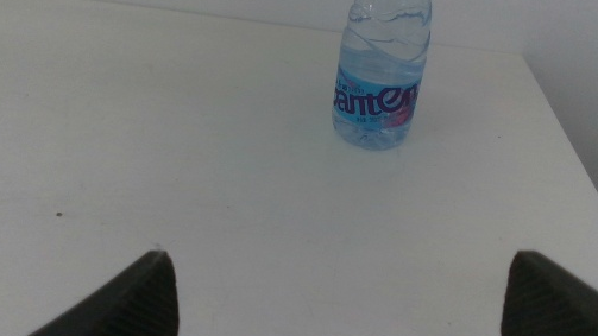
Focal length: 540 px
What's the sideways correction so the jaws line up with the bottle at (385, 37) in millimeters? 46 millimetres right.
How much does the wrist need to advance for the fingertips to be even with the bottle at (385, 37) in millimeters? Close to 288 millimetres.
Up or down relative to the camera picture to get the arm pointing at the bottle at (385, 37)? Shift up.
